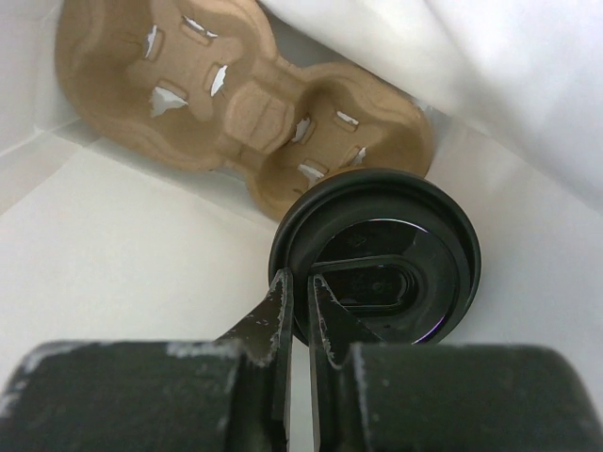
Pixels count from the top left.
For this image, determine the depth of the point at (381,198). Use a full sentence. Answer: In this image, the depth of the point at (381,198) is roughly 0.141 m.
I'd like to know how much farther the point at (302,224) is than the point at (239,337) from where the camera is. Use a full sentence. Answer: Seen from the camera, the point at (302,224) lies further off than the point at (239,337) by about 0.064 m.
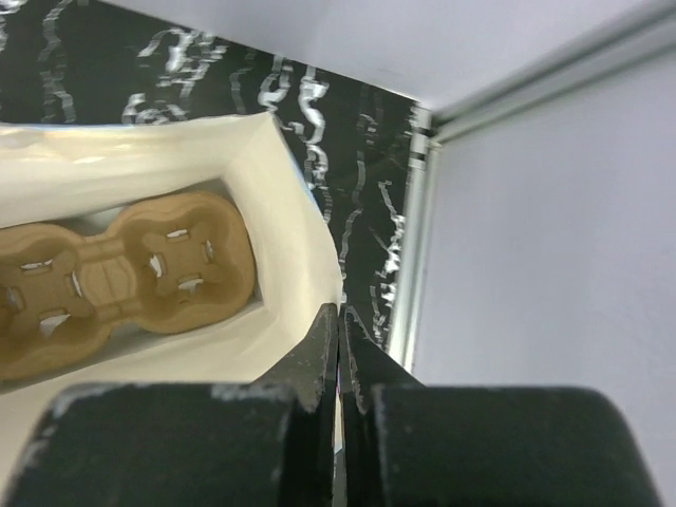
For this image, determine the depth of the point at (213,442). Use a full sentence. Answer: In this image, the depth of the point at (213,442) is roughly 0.031 m.
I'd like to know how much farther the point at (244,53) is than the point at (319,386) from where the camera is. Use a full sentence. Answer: Seen from the camera, the point at (244,53) lies further off than the point at (319,386) by about 0.312 m.
